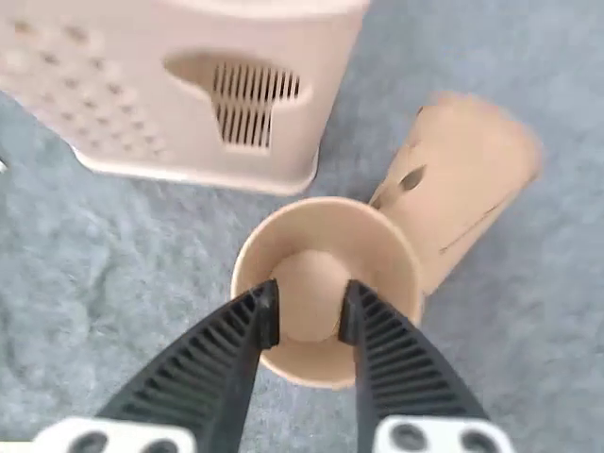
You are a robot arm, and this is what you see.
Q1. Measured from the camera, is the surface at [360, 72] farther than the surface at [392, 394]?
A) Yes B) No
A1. A

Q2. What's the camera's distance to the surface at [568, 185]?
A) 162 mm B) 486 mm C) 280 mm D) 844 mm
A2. C

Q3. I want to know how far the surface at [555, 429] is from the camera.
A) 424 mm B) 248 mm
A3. B

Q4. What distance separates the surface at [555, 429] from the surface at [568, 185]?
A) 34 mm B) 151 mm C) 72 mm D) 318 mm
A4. B

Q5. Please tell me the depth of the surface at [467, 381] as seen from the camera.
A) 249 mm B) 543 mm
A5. A

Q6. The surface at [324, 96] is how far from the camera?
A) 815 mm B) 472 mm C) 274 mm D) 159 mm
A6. D

